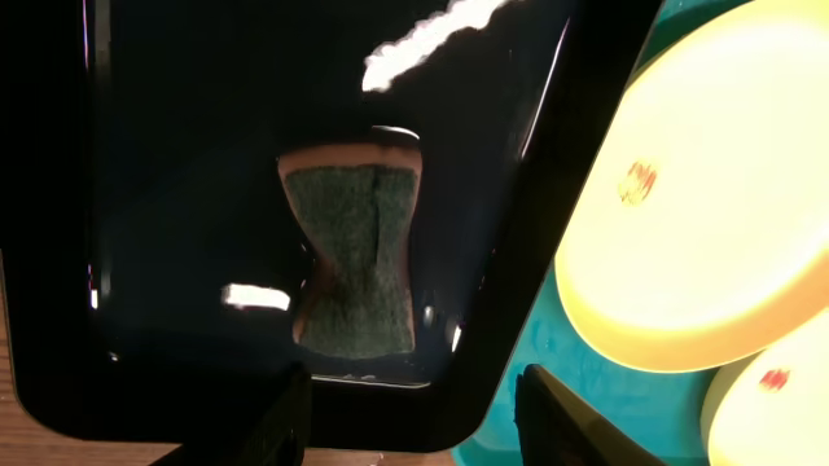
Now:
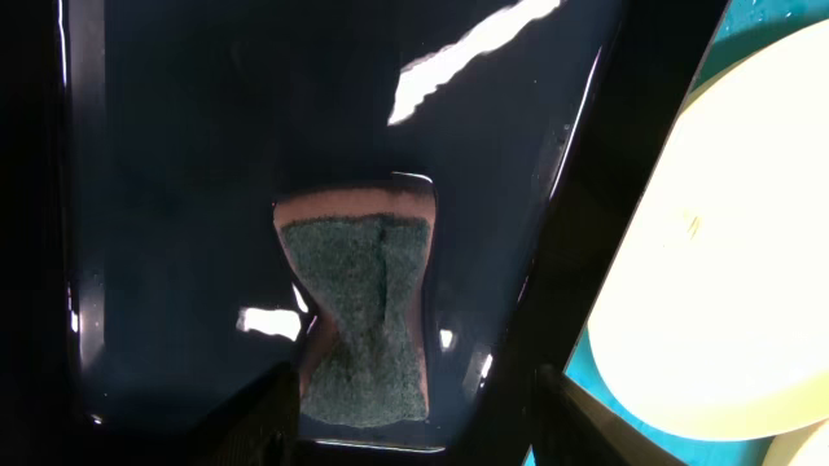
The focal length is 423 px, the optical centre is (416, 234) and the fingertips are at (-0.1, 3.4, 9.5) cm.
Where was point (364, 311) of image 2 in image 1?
[359, 252]
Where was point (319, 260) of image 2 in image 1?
[319, 205]
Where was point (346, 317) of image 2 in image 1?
[342, 258]
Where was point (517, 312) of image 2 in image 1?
[492, 262]
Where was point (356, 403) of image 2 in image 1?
[351, 336]
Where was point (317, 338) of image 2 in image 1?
[316, 279]
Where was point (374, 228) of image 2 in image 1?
[369, 176]
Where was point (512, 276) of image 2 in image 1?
[489, 227]
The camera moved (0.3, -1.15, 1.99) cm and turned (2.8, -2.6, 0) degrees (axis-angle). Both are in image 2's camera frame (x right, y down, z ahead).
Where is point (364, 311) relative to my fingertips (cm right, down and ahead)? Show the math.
Same point in image 1: (359, 252)
Lens distortion: small
With the camera's turn undone = (359, 252) rotated by (-2.8, 2.6, 0) degrees = (378, 273)
Shift in y = 273 − 311 = -38 px
Pixels from centre = 273 − 234 = 39 px
Depth = (focal length × move down − pixels from centre × move ahead) ÷ shift = (423 × (-1.15) − 39 × 1.99) ÷ (-38) = (-486.45 − 77.61) ÷ (-38) = -564.06 ÷ (-38) = 14.8 cm
Right of the camera = (x − centre x) × depth ÷ focal length = (364 − 416) × 14.8 ÷ 423 = -1.8 cm
Down from the camera = (y − centre y) × depth ÷ focal length = (311 − 234) × 14.8 ÷ 423 = 2.7 cm
From the fingertips = (right, down, depth) − fingertips = (-1.8, 2.7, 14.8) − (-0.1, 3.4, 9.5) = (-1.7, -0.7, 5.3) cm
If I closed now, would that point be between the fingertips? no
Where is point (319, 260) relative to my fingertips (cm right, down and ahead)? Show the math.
Same point in image 1: (319, 205)
Lens distortion: small
With the camera's turn undone = (319, 205) rotated by (-2.8, 2.6, 0) degrees = (339, 226)
Shift in y = 226 − 260 = -34 px
Pixels from centre = 226 − 234 = -8 px
Depth = (focal length × move down − pixels from centre × move ahead) ÷ shift = (423 × (-1.15) − (-8) × 1.99) ÷ (-34) = (-486.45 − (-15.92)) ÷ (-34) = -470.53 ÷ (-34) = 13.8 cm
Right of the camera = (x − centre x) × depth ÷ focal length = (319 − 416) × 13.8 ÷ 423 = -3.2 cm
Down from the camera = (y − centre y) × depth ÷ focal length = (260 − 234) × 13.8 ÷ 423 = 0.8 cm
From the fingertips = (right, down, depth) − fingertips = (-3.2, 0.8, 13.8) − (-0.1, 3.4, 9.5) = (-3.1, -2.6, 4.3) cm
If I closed now, would that point be between the fingertips? no
